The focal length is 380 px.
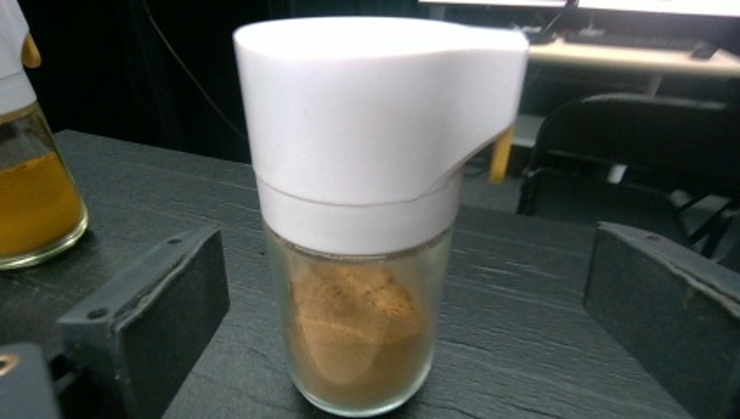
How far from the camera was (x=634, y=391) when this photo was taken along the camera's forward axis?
226 mm

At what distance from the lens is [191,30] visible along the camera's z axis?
144.3cm

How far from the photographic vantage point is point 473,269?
1.027 ft

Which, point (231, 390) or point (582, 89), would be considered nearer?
point (231, 390)

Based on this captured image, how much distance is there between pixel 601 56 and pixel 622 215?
631 millimetres

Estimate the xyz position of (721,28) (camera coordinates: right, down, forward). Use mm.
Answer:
(1346, -689, 1447)

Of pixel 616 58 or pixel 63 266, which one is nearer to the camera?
pixel 63 266

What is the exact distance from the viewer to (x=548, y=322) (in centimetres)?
26.9

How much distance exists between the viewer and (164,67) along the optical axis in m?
1.439

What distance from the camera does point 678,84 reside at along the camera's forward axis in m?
1.586

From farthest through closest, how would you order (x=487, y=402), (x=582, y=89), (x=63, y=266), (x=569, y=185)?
(x=582, y=89) > (x=569, y=185) > (x=63, y=266) > (x=487, y=402)

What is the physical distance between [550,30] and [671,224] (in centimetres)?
93.6

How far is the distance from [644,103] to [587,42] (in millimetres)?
875

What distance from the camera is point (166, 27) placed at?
1.418m

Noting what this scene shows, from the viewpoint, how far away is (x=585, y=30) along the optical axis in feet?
5.209

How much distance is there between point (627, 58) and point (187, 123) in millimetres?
1696

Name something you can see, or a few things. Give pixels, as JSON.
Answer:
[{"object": "brown-powder shaker", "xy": [367, 217]}]

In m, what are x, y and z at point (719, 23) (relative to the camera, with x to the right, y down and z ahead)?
(1.335, -0.707, 1.443)
